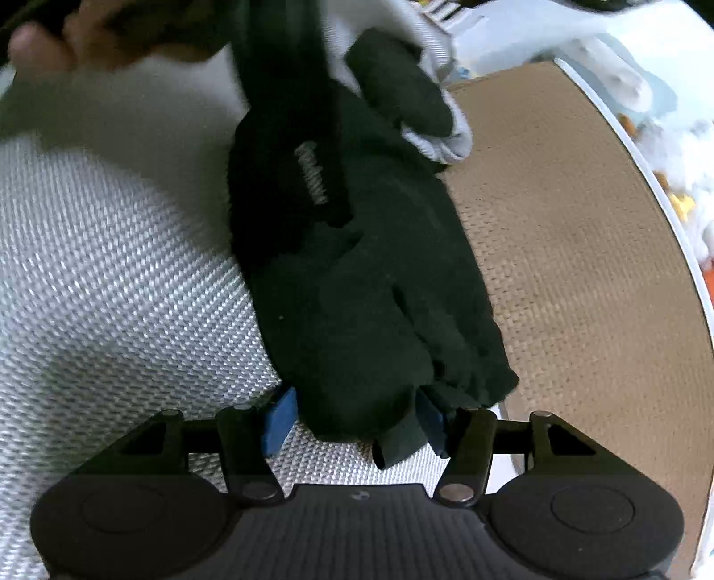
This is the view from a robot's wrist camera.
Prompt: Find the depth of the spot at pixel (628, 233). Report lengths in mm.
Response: about 387mm

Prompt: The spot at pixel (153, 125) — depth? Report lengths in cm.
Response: about 11.8cm

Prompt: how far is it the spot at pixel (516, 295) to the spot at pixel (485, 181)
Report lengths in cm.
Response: about 20.4cm

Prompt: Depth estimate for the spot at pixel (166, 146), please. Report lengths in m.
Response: about 0.123m

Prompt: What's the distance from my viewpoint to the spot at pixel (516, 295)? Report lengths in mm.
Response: about 455mm

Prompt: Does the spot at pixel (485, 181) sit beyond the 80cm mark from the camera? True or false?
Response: false

